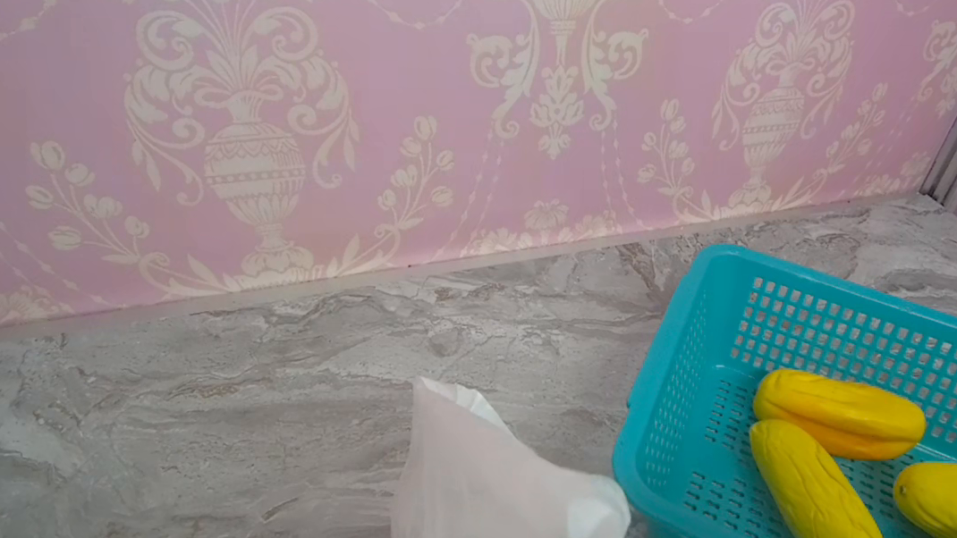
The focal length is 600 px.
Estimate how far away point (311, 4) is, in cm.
49.3
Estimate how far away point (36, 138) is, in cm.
47.7
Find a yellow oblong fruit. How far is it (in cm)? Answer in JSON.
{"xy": [829, 519], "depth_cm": 42.0}
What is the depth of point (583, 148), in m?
0.661
